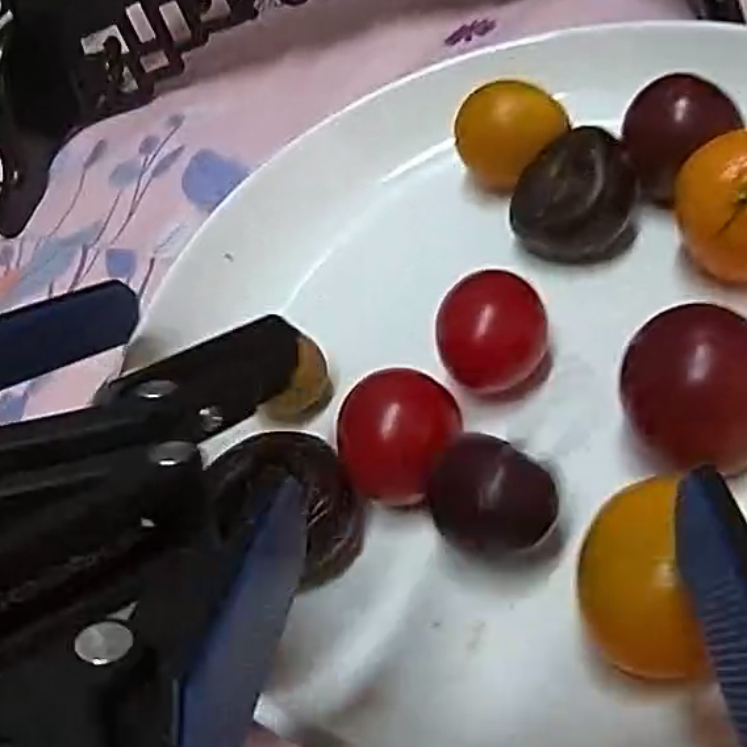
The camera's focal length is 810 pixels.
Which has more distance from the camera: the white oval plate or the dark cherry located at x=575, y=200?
The dark cherry
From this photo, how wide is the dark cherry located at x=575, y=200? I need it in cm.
3.8 centimeters
